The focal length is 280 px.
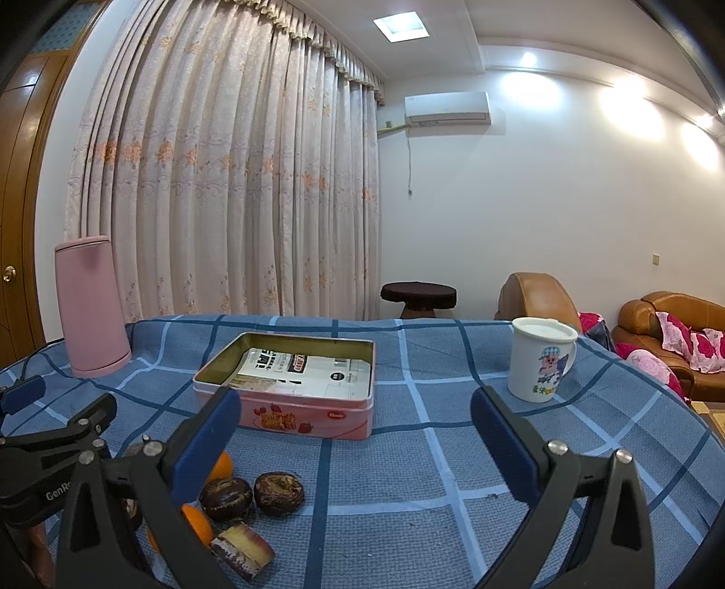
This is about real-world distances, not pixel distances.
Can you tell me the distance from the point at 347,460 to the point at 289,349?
0.706 ft

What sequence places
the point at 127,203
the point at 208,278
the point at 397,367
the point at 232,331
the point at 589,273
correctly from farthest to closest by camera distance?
the point at 589,273 > the point at 208,278 > the point at 127,203 > the point at 232,331 > the point at 397,367

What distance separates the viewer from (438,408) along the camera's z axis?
309 millimetres

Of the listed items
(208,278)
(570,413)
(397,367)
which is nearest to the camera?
(570,413)

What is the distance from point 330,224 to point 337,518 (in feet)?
6.66

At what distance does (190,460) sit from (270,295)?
150.6 cm

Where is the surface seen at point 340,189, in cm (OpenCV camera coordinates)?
(-10.5, -97.1, 208.2)

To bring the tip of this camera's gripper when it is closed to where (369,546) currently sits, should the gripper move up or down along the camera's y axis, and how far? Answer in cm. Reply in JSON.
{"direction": "down", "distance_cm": 12.4}

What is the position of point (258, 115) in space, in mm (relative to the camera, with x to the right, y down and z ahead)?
(-542, -1109, 1232)

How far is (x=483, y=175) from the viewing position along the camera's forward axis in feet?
6.93

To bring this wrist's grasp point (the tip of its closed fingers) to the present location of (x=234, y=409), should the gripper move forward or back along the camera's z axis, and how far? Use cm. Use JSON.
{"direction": "back", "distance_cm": 3.5}

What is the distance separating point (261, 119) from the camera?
1.25 metres

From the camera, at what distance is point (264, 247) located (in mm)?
1433

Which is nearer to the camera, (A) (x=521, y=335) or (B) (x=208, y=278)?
(A) (x=521, y=335)

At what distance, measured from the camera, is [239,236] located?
131.5cm

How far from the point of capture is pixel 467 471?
20.3 cm

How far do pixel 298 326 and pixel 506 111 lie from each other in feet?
9.08

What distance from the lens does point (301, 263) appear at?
5.761 ft

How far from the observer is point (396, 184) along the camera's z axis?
2.52 meters

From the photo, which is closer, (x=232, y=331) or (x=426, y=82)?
(x=232, y=331)

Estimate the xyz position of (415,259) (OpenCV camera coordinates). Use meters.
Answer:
(0.594, -0.485, 2.608)

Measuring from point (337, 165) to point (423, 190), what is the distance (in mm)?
900

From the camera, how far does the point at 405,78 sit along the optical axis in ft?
7.05

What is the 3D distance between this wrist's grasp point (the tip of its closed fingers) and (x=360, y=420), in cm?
14.3

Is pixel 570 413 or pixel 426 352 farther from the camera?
pixel 426 352

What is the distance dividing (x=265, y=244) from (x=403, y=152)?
1.83 m

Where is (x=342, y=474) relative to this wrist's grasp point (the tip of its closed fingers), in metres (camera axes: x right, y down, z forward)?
(-0.011, 0.106, 0.082)
